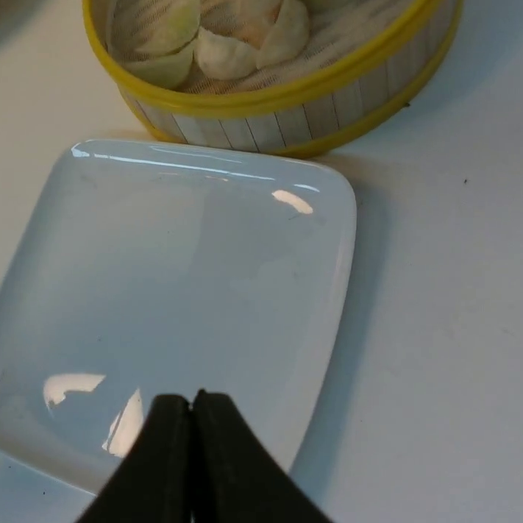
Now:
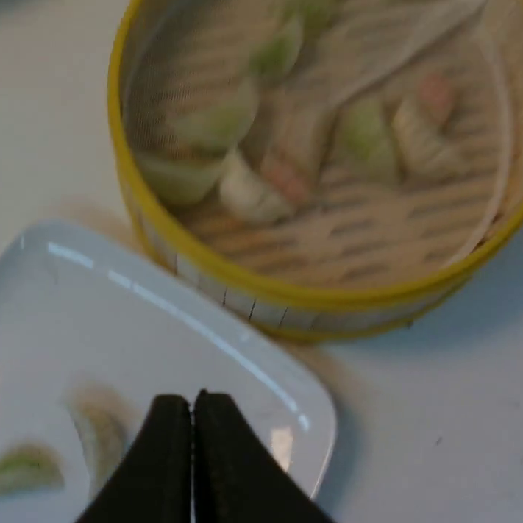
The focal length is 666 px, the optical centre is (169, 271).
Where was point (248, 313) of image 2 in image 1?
[254, 146]
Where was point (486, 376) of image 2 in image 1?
[497, 124]
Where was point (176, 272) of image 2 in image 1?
[186, 141]
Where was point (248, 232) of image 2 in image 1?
[233, 83]
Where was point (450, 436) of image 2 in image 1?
[477, 185]
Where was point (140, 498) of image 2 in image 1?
on the gripper
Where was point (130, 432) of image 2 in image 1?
[189, 283]
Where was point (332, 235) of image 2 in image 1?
[307, 57]
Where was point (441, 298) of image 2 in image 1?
[422, 66]
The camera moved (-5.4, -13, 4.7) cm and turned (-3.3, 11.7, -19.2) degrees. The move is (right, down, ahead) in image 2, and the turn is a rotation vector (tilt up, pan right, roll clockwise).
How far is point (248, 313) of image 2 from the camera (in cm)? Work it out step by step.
Same point in image 1: (254, 146)
Lens distortion: small
Without the rotation = (254, 146) rotated by (3.3, -11.7, 19.2) degrees = (163, 121)
Disparity in y = 121 - 313 = -192 px
Pixels from centre = 121 - 271 = -150 px
Depth = (focal length · move down - pixels from centre · move ahead) / disparity = (666 · (-13) - (-150) · 4.7) / (-192) = (-8658 - (-705)) / (-192) = -7953 / (-192) = 41.4 cm
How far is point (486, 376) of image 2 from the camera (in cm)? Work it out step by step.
Same point in image 1: (497, 124)
Lens distortion: small
Without the rotation = (497, 124) rotated by (3.3, -11.7, 19.2) degrees = (379, 184)
Disparity in y = 184 - 376 = -192 px
Pixels from centre = 184 - 271 = -87 px
Depth = (focal length · move down - pixels from centre · move ahead) / disparity = (666 · (-13) - (-87) · 4.7) / (-192) = (-8658 - (-408.9)) / (-192) = -8249.1 / (-192) = 43.0 cm
